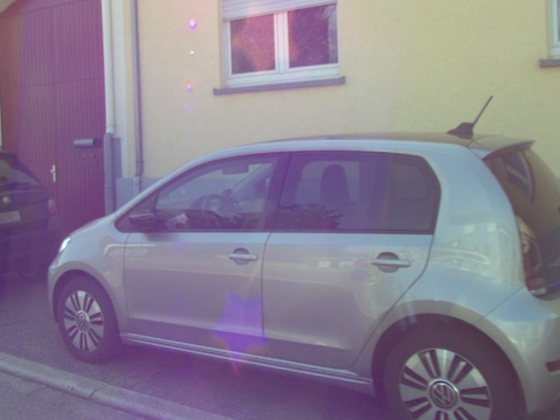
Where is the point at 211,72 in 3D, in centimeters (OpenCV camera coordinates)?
(-80, -156, 764)

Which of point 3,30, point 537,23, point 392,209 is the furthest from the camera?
point 3,30

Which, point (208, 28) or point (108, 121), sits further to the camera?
point (108, 121)

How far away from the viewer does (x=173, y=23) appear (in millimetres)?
7814

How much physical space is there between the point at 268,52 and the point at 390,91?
365 centimetres

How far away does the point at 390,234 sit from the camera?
3.37 m

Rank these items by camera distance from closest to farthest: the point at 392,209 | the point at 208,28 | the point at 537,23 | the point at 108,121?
the point at 392,209, the point at 537,23, the point at 208,28, the point at 108,121

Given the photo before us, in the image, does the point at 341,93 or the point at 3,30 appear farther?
the point at 3,30

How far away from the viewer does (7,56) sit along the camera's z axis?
9763mm

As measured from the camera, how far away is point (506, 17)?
6.21 metres

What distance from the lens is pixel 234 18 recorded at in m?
7.56

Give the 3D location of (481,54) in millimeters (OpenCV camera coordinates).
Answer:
(1814, -1391, 6326)

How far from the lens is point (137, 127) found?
799cm

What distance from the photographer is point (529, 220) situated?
316 centimetres

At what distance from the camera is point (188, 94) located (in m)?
7.82

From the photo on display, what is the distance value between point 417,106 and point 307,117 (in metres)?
1.16

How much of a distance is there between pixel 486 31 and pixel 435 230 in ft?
11.8

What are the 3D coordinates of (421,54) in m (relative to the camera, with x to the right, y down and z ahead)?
(1.34, -1.46, 6.56)

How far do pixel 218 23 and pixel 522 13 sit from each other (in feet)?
10.4

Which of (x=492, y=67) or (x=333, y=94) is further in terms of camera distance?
(x=333, y=94)

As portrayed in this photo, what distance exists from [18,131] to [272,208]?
7.42 metres

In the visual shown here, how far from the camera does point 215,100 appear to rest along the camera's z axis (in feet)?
25.0

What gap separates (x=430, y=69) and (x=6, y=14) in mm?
6634
